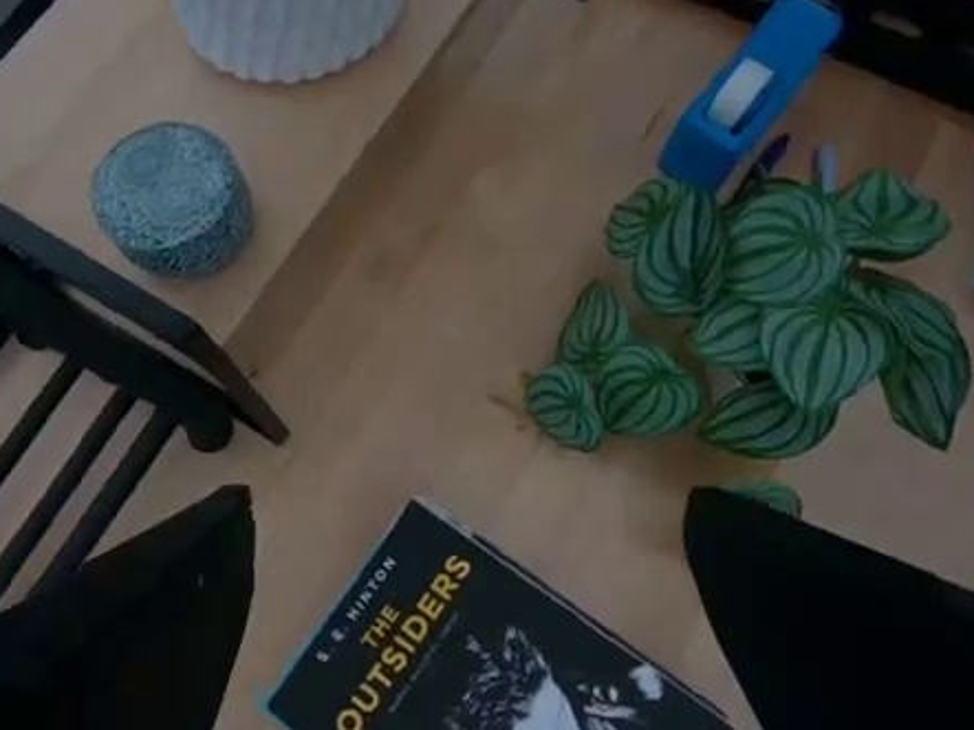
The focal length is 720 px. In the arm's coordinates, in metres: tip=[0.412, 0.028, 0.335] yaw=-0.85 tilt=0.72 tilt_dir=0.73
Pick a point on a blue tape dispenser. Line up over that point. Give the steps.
Blue tape dispenser: at (734, 111)
Where the gripper would land: (429, 629)
Offset right in the picture ≈ 0.191 m
Offset up in the picture ≈ 0.299 m
Picture right, in the arm's axes = (cos(yaw), sin(yaw)) = (cos(-0.85), sin(-0.85)) = (0.660, -0.751)
Picture up, in the arm's axes = (-sin(yaw), cos(yaw)) = (0.751, 0.660)
Move = offset right × picture right + offset up × picture up = 0.191 × (0.660, -0.751) + 0.299 × (0.751, 0.660) = (0.351, 0.054) m
New position = tip + move = (0.412, 0.028) + (0.351, 0.054) = (0.763, 0.082) m
Length of the move = √(0.351² + 0.054²) = 0.355 m
Lined up before moving (within 0.02 m)? 0.355 ≥ 0.02, so no
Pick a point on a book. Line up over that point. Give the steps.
Book: at (459, 684)
Where the gripper would land: (429, 629)
Offset right in the picture ≈ 0.015 m
Offset up in the picture ≈ -0.028 m
Picture right, in the arm's axes = (cos(yaw), sin(yaw)) = (cos(-0.85), sin(-0.85)) = (0.660, -0.751)
Picture up, in the arm's axes = (-sin(yaw), cos(yaw)) = (0.751, 0.660)
Move = offset right × picture right + offset up × picture up = 0.015 × (0.660, -0.751) + (-0.028) × (0.751, 0.660) = (-0.011, -0.030) m
New position = tip + move = (0.412, 0.028) + (-0.011, -0.030) = (0.401, -0.002) m
Length of the move = √((-0.011)² + (-0.030)²) = 0.032 m
Lined up before moving (within 0.02 m)? 0.032 ≥ 0.02, so no
